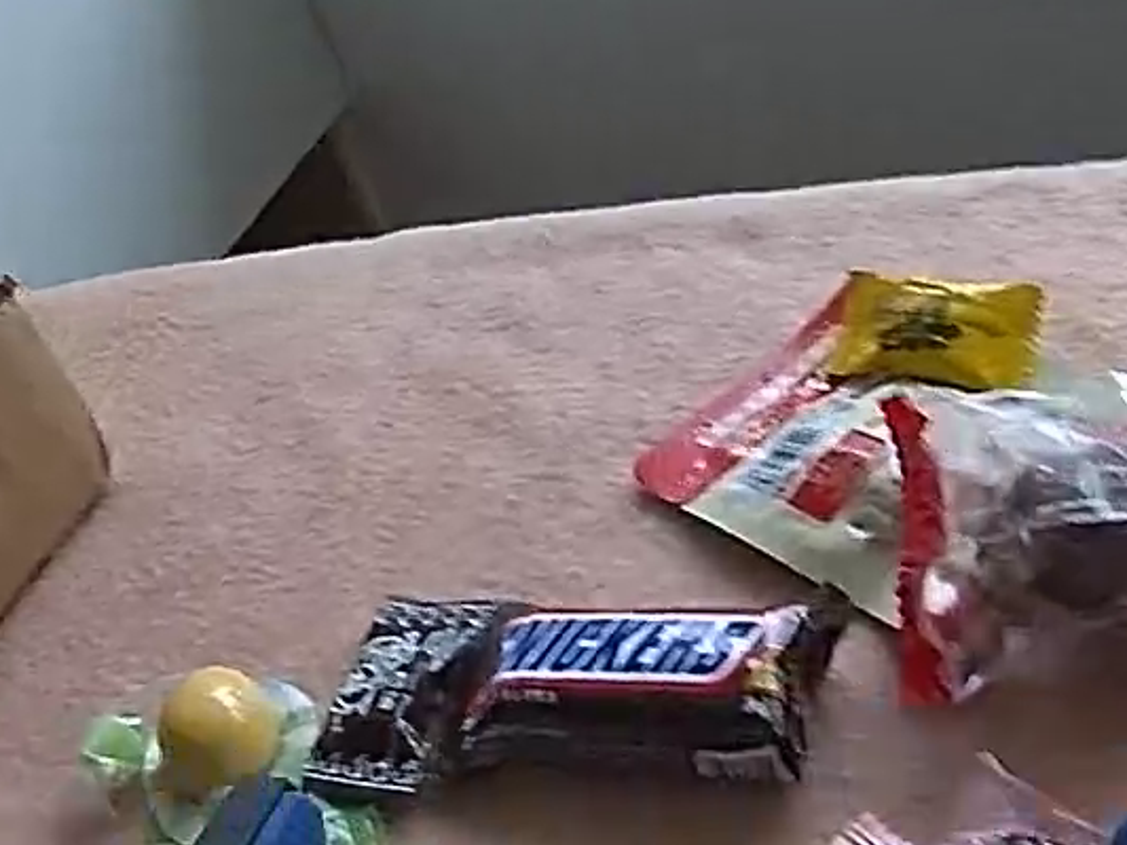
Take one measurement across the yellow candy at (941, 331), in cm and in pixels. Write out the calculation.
True size ≈ 4.4 cm
Edge pixels: (841, 324), (1037, 339)
Apparent size = √((1037 - 841)² + (339 - 324)²) = 197 px
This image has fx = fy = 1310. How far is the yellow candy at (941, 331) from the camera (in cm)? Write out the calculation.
Depth = focal length × true size / apparent size = 1310 × 4.4 / 197 = 29.3 cm
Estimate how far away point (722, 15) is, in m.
0.77
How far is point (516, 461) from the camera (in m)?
0.30
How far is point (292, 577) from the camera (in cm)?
29.3
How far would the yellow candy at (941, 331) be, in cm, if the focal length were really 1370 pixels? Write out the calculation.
Depth = focal length × true size / apparent size = 1370 × 4.4 / 197 = 30.6 cm
